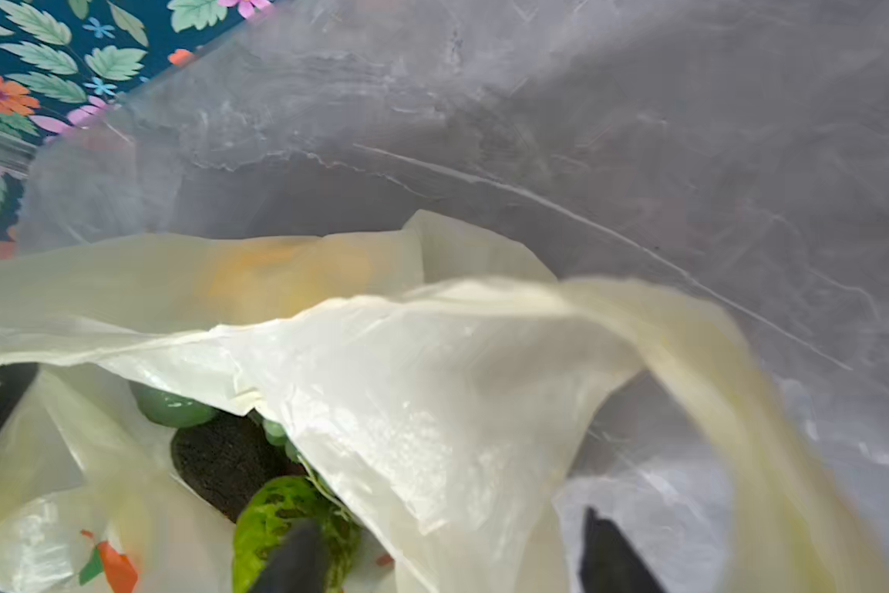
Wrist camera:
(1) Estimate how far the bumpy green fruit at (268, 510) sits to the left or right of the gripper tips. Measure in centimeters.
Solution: left by 7.5 cm
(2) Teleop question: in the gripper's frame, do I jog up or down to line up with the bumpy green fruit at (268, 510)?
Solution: down
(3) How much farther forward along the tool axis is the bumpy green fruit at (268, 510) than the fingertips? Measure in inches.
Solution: about 3.7 in
